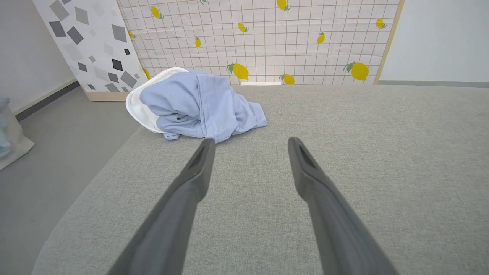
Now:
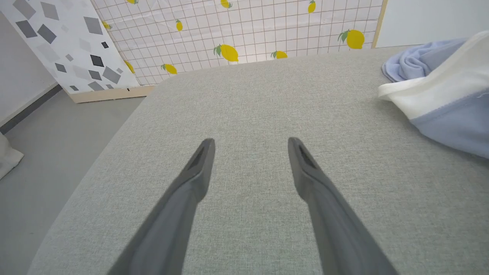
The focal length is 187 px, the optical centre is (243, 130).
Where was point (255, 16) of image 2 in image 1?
[268, 42]
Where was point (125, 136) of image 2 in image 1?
[140, 140]
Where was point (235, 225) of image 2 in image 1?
[229, 228]
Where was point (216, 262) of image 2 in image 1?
[209, 257]
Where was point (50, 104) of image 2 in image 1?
[65, 98]
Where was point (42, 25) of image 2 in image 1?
[73, 27]
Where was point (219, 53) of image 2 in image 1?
[231, 71]
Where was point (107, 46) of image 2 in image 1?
[128, 53]
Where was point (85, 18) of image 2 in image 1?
[113, 26]
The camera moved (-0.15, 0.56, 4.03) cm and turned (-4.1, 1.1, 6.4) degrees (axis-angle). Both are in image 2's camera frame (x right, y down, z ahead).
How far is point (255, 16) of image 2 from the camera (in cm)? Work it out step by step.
Same point in image 1: (268, 42)
Lens distortion: small
With the camera's turn undone = (268, 42) rotated by (4.1, -1.1, -6.4) degrees = (254, 23)
Parallax in y = 23 - 16 = 7 px, too small to triangulate
Depth ≈ 80.4 cm
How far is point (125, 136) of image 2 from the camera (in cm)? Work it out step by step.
Same point in image 1: (140, 140)
Lens distortion: small
With the camera's turn undone = (140, 140) rotated by (4.1, -1.1, -6.4) degrees = (137, 138)
Parallax in x = 137 - 125 = 12 px
Pixels from centre = 137 - 243 = -106 px
Depth = (focal length · move right - pixels from centre · move ahead) / parallax = (187 · (-0.15) - (-106) · 4.03) / 12 = (-28.05 - (-427.18)) / 12 = 399.13 / 12 = 33.3 cm
